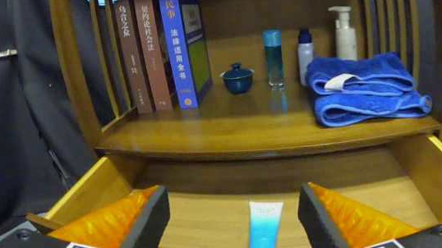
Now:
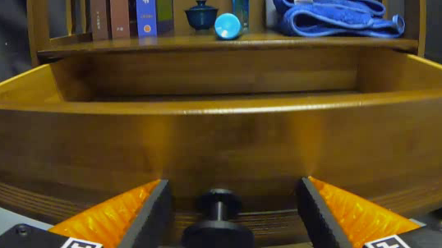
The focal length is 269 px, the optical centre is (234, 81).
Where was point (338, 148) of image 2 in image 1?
out of view
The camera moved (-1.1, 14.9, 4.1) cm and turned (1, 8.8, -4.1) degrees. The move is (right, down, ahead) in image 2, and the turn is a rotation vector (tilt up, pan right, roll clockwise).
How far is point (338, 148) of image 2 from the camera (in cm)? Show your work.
Match in image 1: out of view, so can't triangulate
Estimated depth ~ 14.1 cm
